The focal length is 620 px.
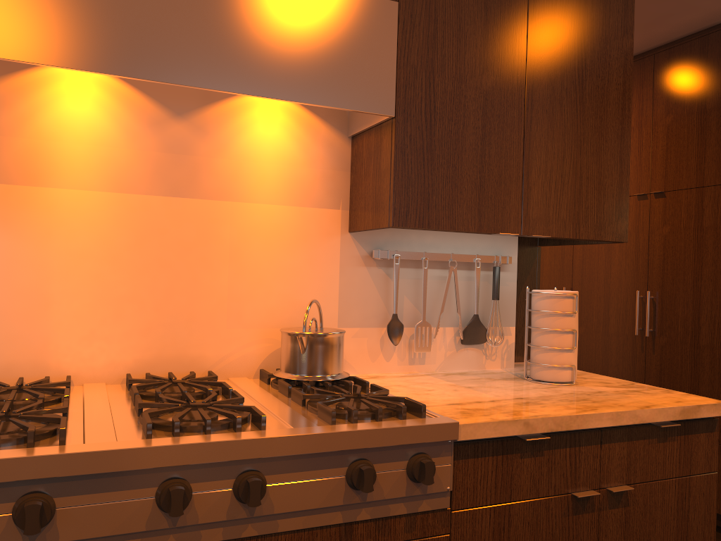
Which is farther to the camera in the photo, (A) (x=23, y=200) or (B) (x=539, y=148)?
(B) (x=539, y=148)

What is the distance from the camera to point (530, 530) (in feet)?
4.92

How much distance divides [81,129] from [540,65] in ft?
4.45

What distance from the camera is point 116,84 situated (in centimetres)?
172

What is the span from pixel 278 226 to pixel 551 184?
0.86 metres

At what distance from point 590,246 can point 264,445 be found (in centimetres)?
324

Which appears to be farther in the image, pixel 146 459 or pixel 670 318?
pixel 670 318

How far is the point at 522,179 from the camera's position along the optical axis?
1910 millimetres

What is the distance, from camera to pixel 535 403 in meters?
1.63

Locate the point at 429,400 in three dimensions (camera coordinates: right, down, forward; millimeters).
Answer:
(180, 341, 1637)

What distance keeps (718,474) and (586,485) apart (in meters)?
2.02

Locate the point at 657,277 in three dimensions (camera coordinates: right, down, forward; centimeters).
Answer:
(165, 4, 348)

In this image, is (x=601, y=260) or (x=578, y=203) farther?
(x=601, y=260)

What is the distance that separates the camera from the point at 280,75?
1.59m

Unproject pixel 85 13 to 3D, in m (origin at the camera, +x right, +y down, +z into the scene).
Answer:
(-0.62, -0.58, 1.40)

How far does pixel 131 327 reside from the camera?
68.4 inches

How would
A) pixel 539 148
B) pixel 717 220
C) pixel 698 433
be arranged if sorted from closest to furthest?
pixel 698 433
pixel 539 148
pixel 717 220

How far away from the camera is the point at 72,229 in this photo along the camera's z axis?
1.68 metres

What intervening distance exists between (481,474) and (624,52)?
58.2 inches

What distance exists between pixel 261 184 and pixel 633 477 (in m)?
1.32

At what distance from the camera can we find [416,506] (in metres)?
1.37

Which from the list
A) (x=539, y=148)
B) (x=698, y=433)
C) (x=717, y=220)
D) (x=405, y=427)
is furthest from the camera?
(x=717, y=220)

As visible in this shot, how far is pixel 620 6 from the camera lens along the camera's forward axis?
206 cm
